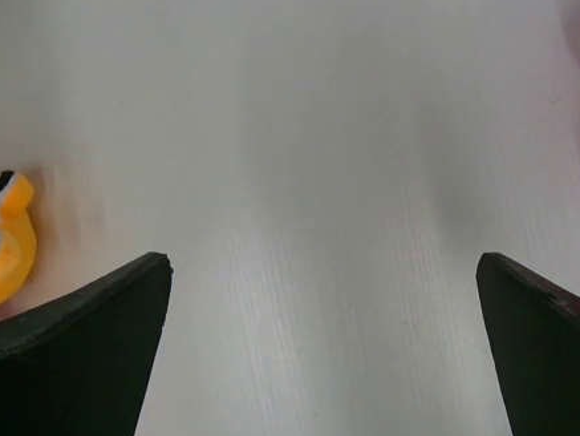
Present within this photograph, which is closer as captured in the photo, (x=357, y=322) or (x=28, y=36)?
(x=357, y=322)

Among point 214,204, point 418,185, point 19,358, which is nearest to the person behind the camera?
point 19,358

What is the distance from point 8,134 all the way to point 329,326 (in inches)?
13.41

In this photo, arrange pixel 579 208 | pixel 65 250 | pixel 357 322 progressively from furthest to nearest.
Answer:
pixel 65 250 > pixel 357 322 > pixel 579 208

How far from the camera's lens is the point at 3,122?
19.08 inches

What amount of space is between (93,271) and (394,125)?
0.276 metres

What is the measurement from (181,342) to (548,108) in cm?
30.6

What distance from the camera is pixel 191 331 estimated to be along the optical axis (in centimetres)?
40.4

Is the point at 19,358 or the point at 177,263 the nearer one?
the point at 19,358

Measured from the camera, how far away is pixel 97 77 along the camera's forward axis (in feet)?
1.425

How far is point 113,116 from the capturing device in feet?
1.405

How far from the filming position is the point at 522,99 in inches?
11.51

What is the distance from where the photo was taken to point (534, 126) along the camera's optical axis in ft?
0.953

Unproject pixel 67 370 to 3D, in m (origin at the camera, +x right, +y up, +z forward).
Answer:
(-0.039, -0.027, 0.096)

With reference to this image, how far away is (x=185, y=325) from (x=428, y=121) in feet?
0.768

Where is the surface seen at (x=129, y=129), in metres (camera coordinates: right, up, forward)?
(-0.127, 0.071, 0.421)

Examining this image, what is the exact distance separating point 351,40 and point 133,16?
0.187m

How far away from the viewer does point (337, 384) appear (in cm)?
35.3

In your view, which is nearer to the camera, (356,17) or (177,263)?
(356,17)

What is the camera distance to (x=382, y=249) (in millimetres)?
335

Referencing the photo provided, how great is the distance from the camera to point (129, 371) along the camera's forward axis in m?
0.124

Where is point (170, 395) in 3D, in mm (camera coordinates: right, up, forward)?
(-91, -136, 415)

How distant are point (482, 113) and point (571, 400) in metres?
0.242
